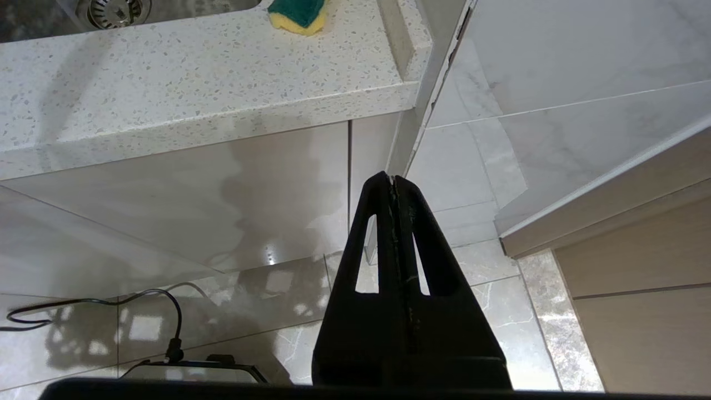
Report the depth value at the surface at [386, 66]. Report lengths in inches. 11.0 inches
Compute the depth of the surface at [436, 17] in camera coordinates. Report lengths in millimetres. 231 millimetres
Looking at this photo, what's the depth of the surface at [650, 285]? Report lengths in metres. 0.684 metres
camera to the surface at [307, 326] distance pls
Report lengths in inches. 38.5 inches
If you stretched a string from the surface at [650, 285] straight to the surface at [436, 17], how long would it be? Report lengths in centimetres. 74.5 centimetres
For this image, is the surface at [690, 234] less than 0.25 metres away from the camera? no
